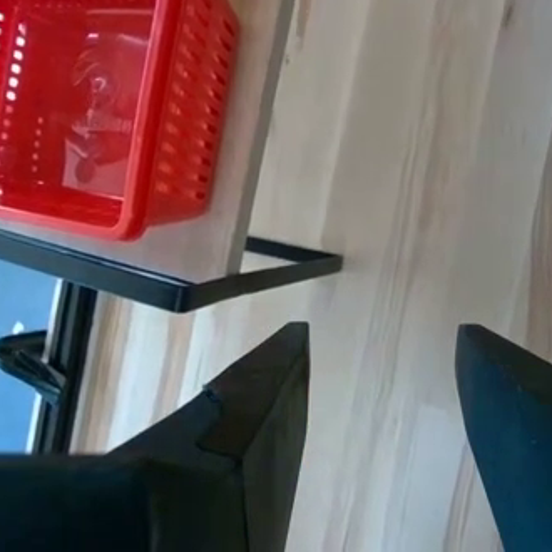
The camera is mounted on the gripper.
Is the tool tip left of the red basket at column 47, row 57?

No.

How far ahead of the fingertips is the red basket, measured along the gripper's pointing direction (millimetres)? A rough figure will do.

188 millimetres.

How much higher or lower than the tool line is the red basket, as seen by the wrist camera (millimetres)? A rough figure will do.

Up by 57 millimetres.

